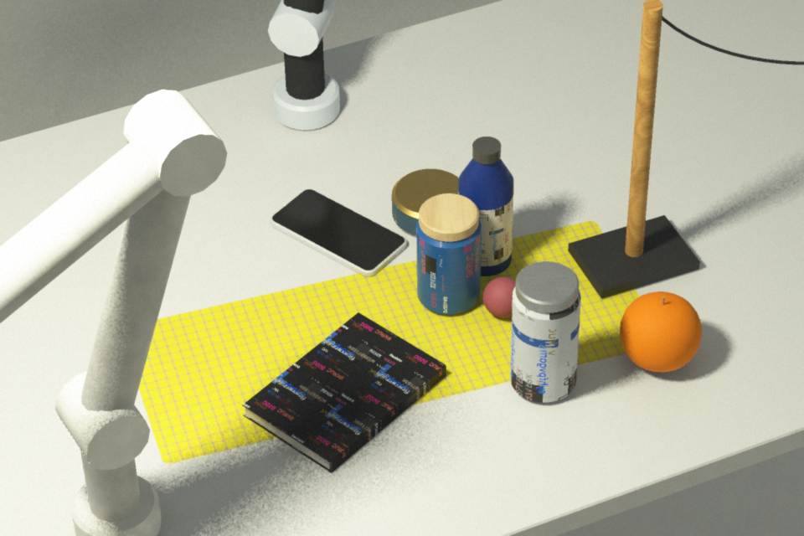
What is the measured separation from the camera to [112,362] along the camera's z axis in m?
2.02

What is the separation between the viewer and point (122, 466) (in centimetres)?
210.3

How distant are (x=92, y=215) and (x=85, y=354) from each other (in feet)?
1.72

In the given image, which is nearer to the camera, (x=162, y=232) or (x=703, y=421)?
(x=162, y=232)

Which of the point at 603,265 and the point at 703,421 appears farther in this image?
the point at 603,265

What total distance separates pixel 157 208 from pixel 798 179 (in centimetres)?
90.2

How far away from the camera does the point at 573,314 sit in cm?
222.5

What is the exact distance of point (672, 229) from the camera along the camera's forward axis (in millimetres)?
2470

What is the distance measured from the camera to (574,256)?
8.040ft

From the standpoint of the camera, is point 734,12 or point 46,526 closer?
point 46,526

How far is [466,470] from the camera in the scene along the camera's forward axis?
7.338 ft

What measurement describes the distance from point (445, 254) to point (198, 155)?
1.597 ft

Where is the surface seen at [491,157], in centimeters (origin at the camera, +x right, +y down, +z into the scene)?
(9.3, -11.4, 234.6)

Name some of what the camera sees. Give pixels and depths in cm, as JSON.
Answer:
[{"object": "jar", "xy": [448, 254], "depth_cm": 233.1}, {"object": "bottle", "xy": [491, 203], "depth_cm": 236.9}]

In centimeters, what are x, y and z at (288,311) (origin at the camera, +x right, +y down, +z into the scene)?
(-12.1, 4.6, 240.5)

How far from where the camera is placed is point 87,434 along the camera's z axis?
2.05 metres

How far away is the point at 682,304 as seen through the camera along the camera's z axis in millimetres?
2300

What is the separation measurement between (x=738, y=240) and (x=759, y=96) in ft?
0.84
